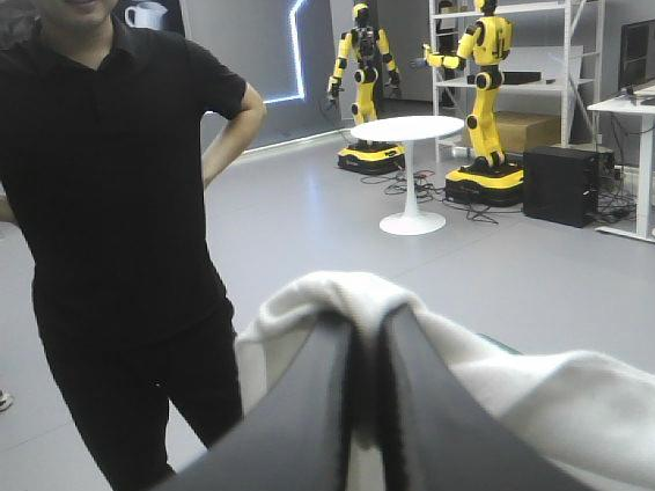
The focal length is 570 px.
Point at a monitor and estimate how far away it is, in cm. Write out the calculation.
Location: (642, 50)
Endpoints: (643, 84), (646, 21)
Size in pixels = √((646 - 643)² + (84 - 21)²) = 63 px
Real size ≈ 34.5 cm
Depth = focal length × real size / size in pixels = 570 × 34.5 / 63 = 312.1 cm
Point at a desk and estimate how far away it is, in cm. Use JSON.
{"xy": [648, 105], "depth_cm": 316.1}
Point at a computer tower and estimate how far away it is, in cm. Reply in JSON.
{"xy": [561, 183], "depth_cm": 386.4}
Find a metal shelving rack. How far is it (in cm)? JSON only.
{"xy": [429, 12], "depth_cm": 508.6}
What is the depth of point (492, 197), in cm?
424.6
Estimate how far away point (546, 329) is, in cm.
267.8
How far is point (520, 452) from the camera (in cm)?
6.8
